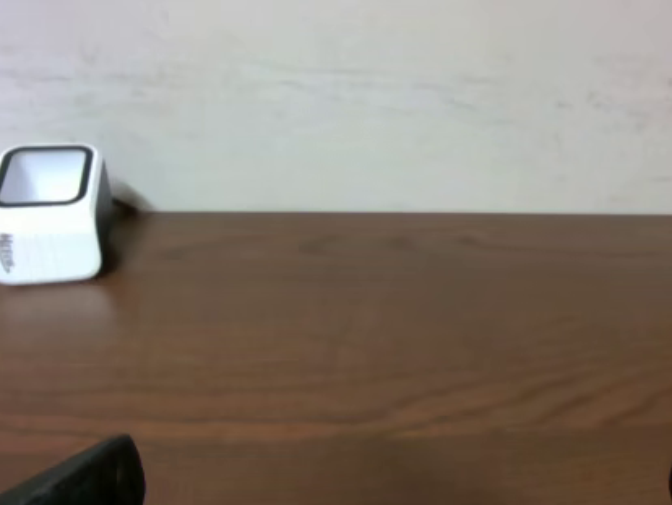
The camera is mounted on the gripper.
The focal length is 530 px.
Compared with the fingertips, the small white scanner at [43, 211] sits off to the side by 0.288 meters to the left.
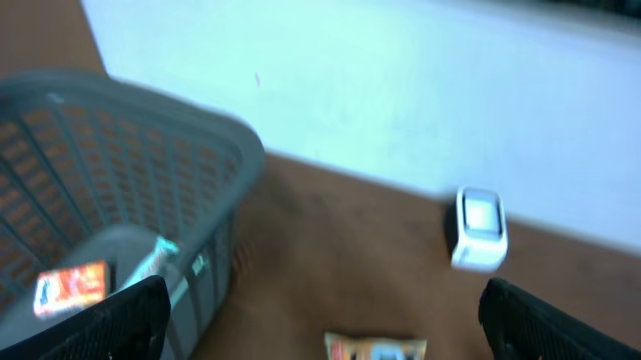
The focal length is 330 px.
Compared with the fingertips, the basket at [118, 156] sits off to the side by 0.260 meters to the left.
